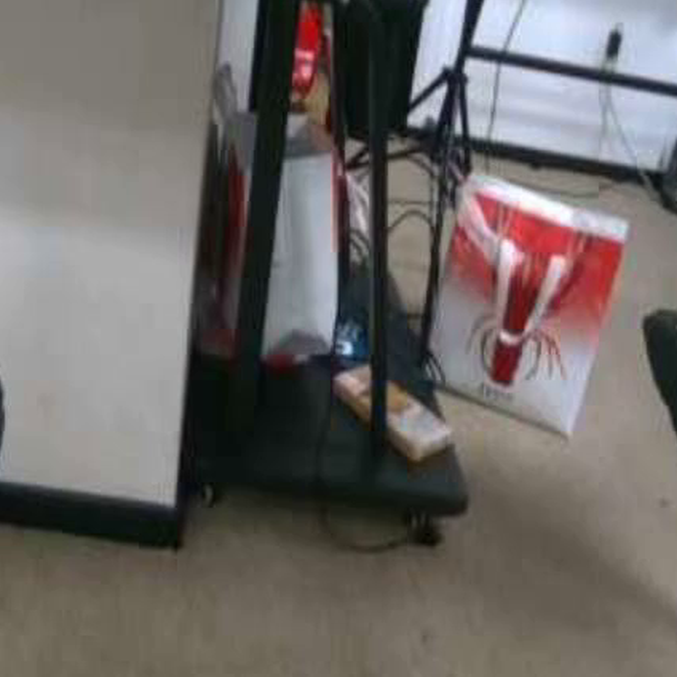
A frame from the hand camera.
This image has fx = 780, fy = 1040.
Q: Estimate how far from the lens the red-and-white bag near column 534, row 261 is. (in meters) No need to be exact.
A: around 1.35m
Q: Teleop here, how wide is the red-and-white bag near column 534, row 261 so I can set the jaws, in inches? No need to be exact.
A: around 11in
